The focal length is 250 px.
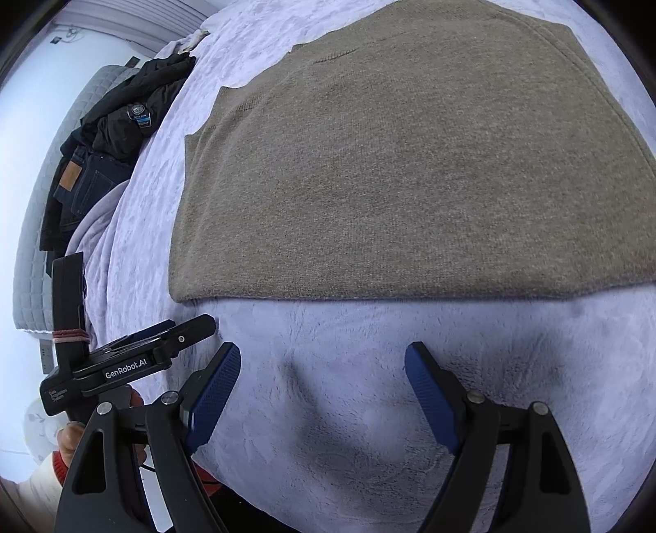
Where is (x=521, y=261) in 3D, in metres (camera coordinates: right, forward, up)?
(0.092, 0.088, 0.008)

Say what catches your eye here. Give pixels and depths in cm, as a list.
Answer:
- sweater (410, 164): 12.6 cm

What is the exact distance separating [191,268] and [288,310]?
0.142 meters

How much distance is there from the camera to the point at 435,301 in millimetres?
110

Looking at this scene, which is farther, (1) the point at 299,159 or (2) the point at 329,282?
(1) the point at 299,159

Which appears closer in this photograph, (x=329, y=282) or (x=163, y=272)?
(x=329, y=282)

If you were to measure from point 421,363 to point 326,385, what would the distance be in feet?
0.215

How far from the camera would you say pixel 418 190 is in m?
0.121

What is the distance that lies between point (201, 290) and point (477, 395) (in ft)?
0.752

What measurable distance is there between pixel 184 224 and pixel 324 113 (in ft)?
0.667

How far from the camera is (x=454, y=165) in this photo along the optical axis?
11.1 centimetres

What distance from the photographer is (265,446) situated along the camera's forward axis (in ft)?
0.522

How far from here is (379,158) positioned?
0.138 metres

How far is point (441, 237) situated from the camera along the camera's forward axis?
0.111 metres

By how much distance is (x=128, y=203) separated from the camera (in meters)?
0.529

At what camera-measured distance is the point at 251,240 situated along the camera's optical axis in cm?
18.8

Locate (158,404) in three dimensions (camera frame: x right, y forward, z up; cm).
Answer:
(-5.6, 6.5, -4.3)

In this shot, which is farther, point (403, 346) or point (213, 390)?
point (403, 346)
